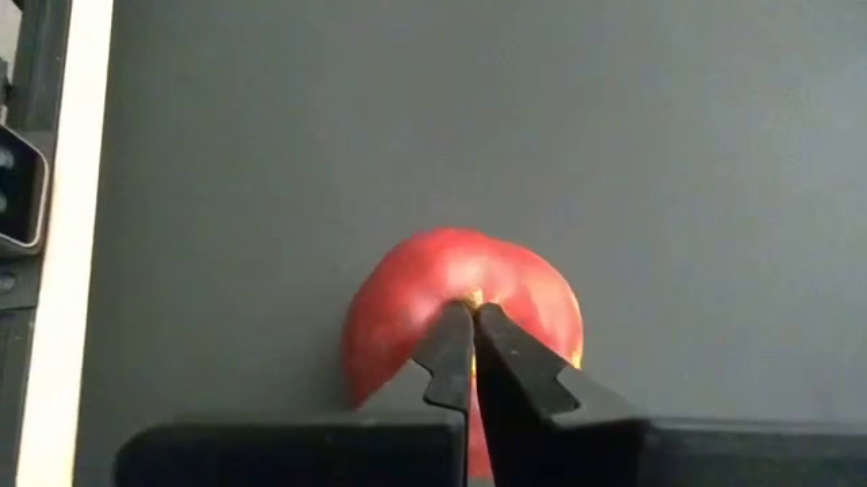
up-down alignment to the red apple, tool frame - Up by 1 cm.
